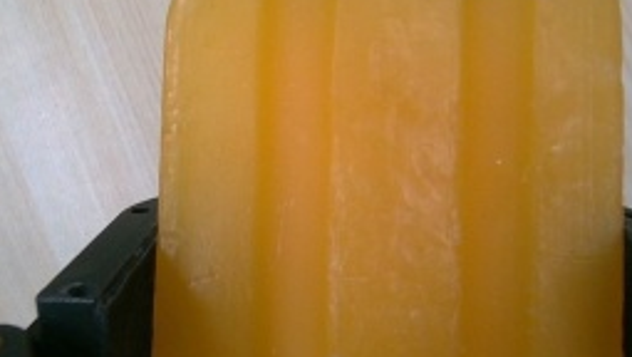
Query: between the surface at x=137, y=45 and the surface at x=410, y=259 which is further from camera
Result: The surface at x=137, y=45 sits farther back.
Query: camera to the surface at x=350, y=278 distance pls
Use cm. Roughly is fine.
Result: The camera is 7 centimetres from the surface at x=350, y=278.
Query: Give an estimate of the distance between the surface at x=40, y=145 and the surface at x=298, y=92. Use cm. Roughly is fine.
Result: roughly 13 centimetres
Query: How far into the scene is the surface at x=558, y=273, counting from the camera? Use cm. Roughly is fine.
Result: 7 centimetres or so.
